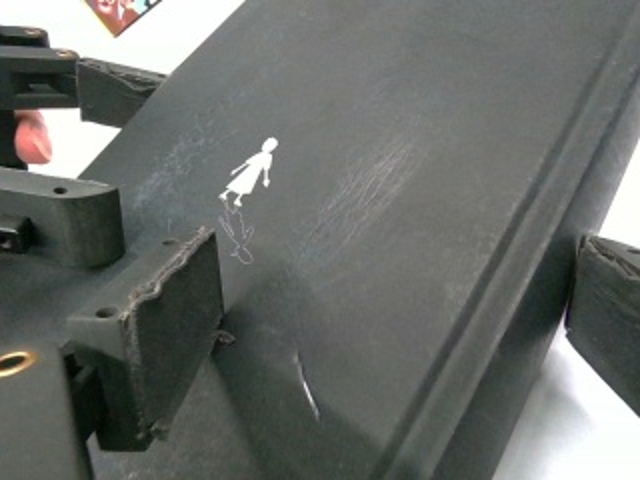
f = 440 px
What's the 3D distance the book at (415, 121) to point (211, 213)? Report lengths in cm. 5.3 cm
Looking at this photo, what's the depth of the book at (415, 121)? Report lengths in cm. 9.9 cm
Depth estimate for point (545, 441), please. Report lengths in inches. 3.9 in
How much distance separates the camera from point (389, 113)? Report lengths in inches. 4.0 in
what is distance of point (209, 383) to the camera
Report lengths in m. 0.086 m
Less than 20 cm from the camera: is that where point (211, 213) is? Yes
